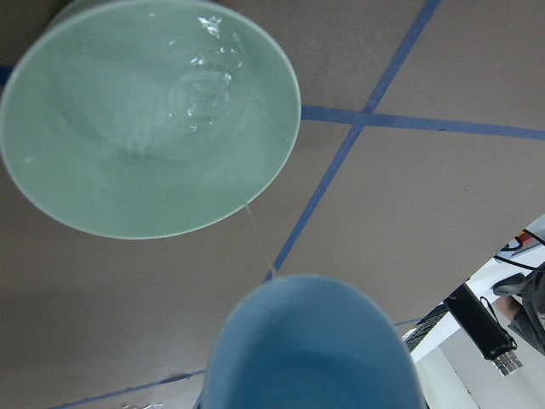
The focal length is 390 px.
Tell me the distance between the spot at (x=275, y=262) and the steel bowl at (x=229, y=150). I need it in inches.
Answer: not visible
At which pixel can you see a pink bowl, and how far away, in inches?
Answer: not in the image
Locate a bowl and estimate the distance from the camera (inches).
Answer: (x=102, y=205), 7.5 inches
